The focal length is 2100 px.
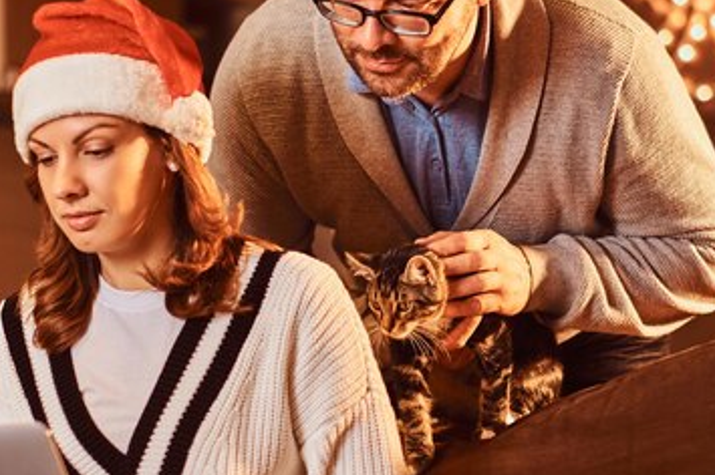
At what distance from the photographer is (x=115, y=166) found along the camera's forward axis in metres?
2.00

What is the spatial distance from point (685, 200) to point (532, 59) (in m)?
0.23

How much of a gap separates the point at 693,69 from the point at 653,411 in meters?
2.40

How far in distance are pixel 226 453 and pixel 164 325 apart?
0.50ft

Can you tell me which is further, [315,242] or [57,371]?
[315,242]

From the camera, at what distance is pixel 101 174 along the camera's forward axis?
1996 millimetres

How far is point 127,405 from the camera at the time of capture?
2007mm

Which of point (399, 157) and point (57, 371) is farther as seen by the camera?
point (399, 157)

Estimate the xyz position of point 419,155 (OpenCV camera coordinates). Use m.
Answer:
(0.07, -0.09, 2.42)

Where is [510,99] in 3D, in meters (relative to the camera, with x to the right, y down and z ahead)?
(0.17, -0.15, 2.36)

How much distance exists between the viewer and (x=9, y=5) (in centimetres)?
388

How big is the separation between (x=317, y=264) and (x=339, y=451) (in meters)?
0.20

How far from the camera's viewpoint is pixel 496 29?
2360 mm

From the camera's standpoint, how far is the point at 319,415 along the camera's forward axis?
196 cm

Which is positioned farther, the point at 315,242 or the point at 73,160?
the point at 315,242

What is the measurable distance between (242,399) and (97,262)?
0.78ft

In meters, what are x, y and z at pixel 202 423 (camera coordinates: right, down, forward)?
(-0.15, 0.17, 1.97)

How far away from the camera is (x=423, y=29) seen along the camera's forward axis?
2.22 meters

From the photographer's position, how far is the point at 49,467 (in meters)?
1.63

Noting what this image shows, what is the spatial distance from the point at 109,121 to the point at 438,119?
510 mm

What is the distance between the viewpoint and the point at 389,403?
2.01 meters
